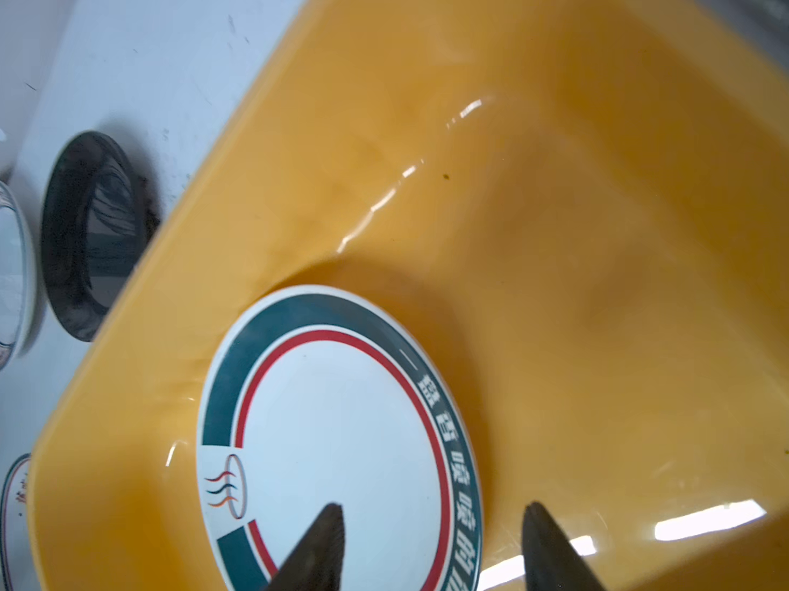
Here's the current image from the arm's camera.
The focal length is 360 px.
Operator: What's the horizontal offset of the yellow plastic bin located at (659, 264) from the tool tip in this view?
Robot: 83 mm right
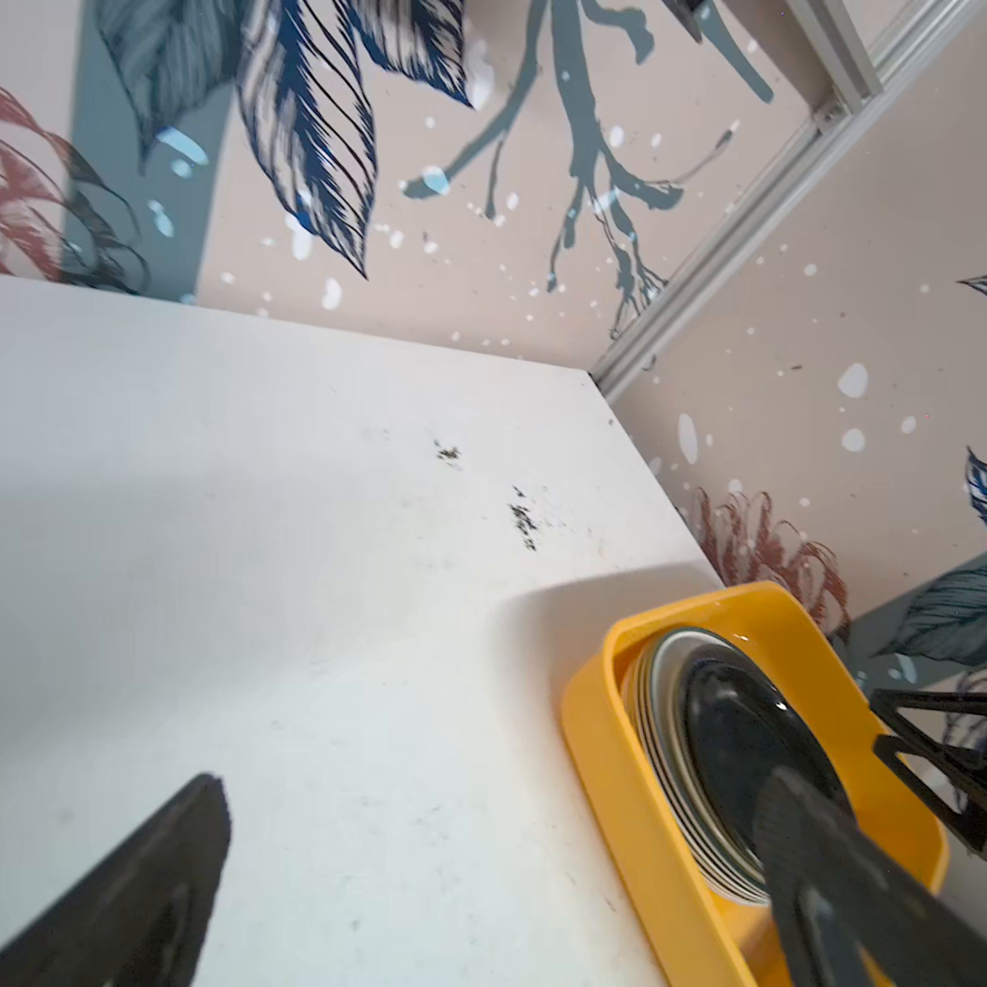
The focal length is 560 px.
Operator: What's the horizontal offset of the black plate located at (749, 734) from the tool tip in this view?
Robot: 197 mm right
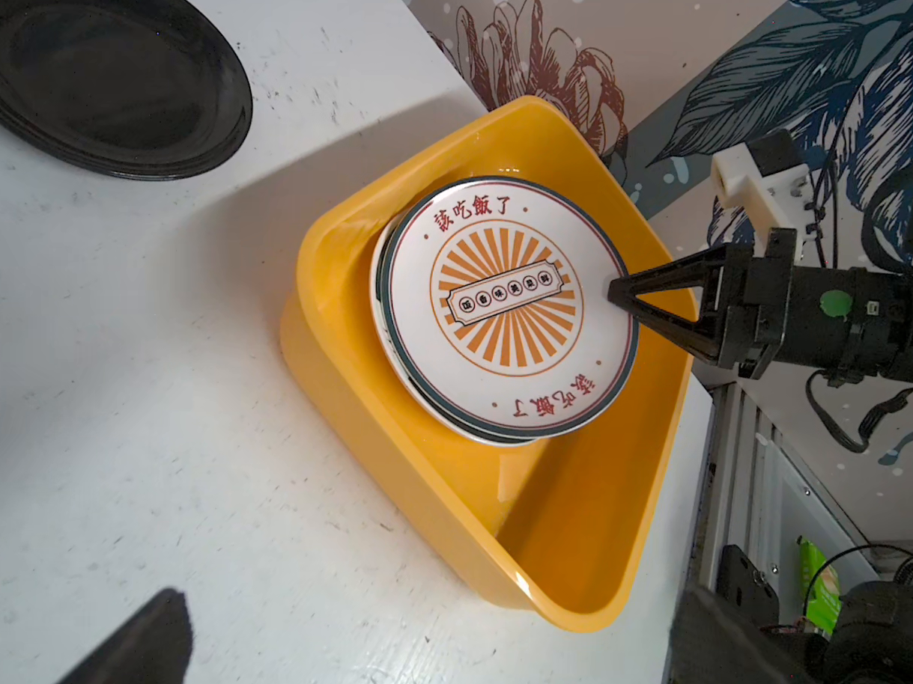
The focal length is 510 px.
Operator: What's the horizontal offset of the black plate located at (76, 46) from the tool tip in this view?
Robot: 199 mm left
